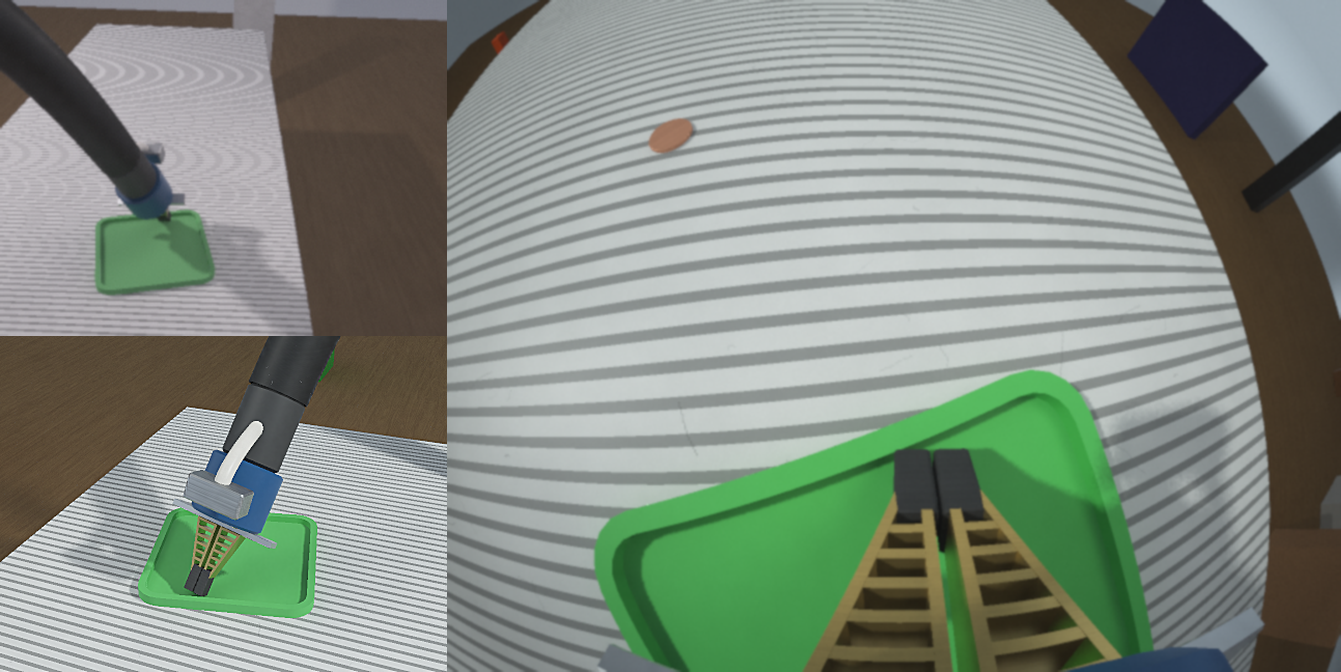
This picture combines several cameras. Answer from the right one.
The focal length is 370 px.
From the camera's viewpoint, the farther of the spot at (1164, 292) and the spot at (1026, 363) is the spot at (1164, 292).
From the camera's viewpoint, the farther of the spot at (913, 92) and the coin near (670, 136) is the spot at (913, 92).
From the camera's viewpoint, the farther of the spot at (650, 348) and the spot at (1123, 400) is the spot at (1123, 400).
